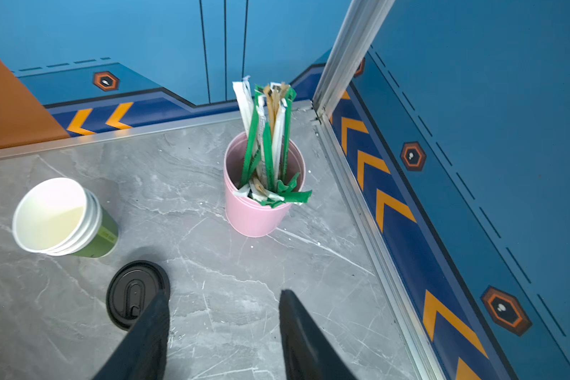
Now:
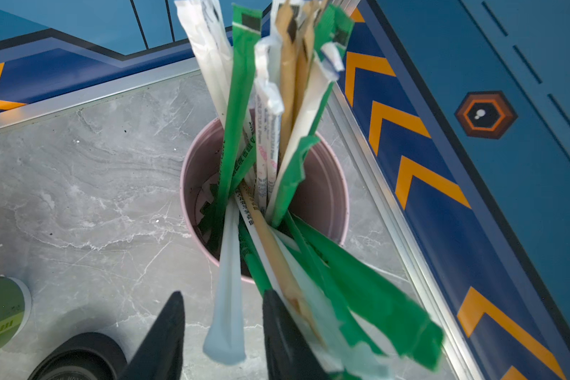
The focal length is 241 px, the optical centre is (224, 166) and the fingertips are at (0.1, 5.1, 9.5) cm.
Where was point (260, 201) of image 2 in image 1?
[263, 178]
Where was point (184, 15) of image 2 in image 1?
[236, 88]
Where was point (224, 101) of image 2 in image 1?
[249, 122]
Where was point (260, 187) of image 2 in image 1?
[263, 169]
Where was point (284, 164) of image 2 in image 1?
[272, 152]
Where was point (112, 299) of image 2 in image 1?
[166, 245]
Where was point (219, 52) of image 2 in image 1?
[248, 103]
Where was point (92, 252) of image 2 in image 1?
[159, 215]
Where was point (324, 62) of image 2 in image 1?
[282, 105]
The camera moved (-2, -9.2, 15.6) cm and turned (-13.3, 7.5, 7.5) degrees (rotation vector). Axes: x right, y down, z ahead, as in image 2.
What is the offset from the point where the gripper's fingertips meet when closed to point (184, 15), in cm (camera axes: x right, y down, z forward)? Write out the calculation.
Match in image 1: (236, 88)
Lens distortion: small
Corrected for the turn = (236, 88) rotated by (13.3, -7.5, -7.5) degrees = (188, 20)
Parallax in y = 20 - 15 = 5 px, too small to triangulate
Depth by eye: about 10.8 cm
Right of the camera: about -1.8 cm
Down from the camera: about -6.3 cm
Offset = (right, down, depth) - fingertips = (-1.8, -6.3, 10.8) - (0.1, 5.1, 9.5) = (-1.9, -11.4, 1.3) cm
Would closing now pinch that exact spot? no
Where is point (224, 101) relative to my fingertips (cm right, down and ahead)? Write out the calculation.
Match in image 1: (249, 122)
Lens distortion: small
Corrected for the turn = (249, 122) rotated by (13.3, -7.5, -7.5) degrees = (208, 60)
Parallax in y = 60 - 101 = -41 px
Pixels from centre = 60 - 166 = -106 px
Depth = (focal length * move down - pixels from centre * move ahead) / parallax = (241 * (-9.2) - (-106) * 15.6) / (-41) = (-2217.2 - (-1653.6)) / (-41) = -563.6 / (-41) = 13.7 cm
Right of the camera: about 0.0 cm
Down from the camera: about -3.4 cm
Offset = (right, down, depth) - fingertips = (0.0, -3.4, 13.7) - (0.1, 5.1, 9.5) = (-0.1, -8.5, 4.2) cm
Would closing now pinch that exact spot? no
